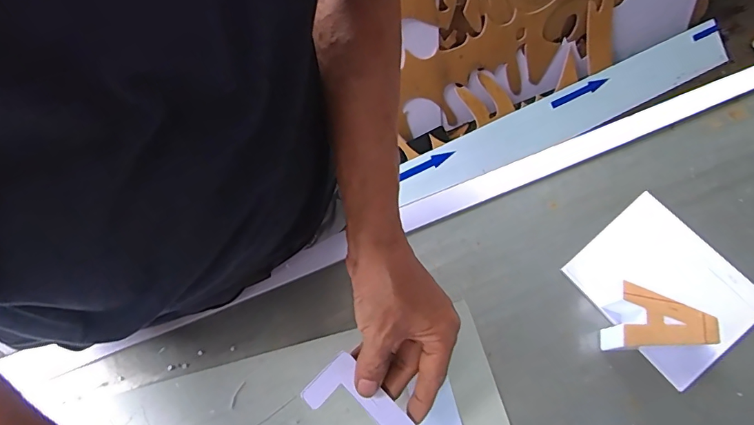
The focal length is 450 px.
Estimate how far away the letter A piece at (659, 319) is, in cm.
41.0
